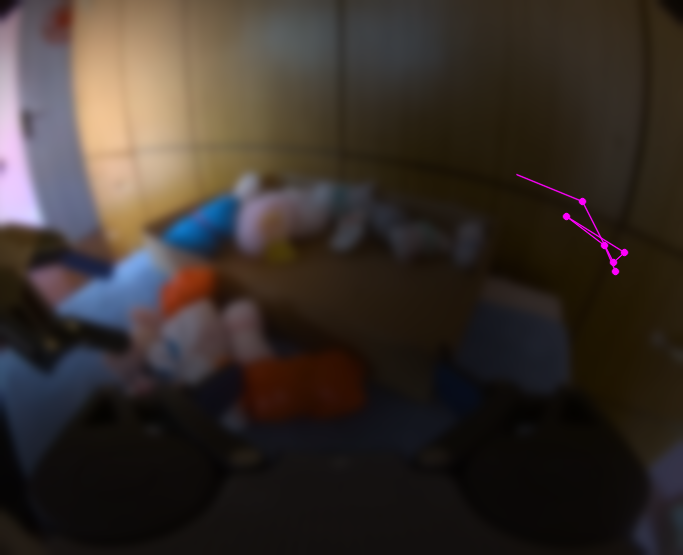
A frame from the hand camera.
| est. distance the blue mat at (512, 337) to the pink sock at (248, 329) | 18.7 cm. |
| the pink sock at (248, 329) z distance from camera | 18.3 cm. |
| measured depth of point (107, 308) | 23.1 cm. |
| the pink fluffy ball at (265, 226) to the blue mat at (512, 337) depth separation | 5.0 cm. |
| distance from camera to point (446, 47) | 21.9 cm. |
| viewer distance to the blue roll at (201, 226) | 26.6 cm. |
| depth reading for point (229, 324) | 18.2 cm. |
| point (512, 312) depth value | 23.7 cm. |
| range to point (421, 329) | 22.0 cm. |
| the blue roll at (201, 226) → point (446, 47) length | 28.4 cm. |
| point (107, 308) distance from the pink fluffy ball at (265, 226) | 16.5 cm. |
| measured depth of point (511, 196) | 26.8 cm. |
